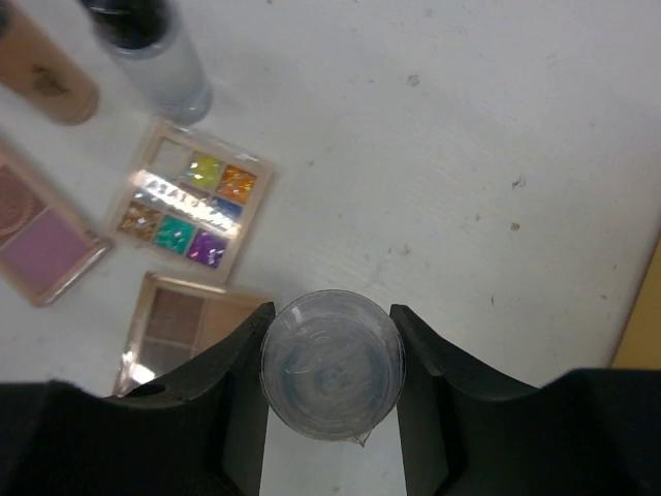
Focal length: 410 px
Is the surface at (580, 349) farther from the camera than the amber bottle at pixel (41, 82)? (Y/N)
Y
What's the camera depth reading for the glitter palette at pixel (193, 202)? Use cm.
Close to 21.9 centimetres.
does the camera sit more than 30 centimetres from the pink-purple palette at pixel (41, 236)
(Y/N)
N
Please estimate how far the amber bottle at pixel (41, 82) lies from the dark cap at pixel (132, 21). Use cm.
Close to 6.9 centimetres.
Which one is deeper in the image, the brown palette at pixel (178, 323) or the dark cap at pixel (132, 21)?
That's the brown palette.
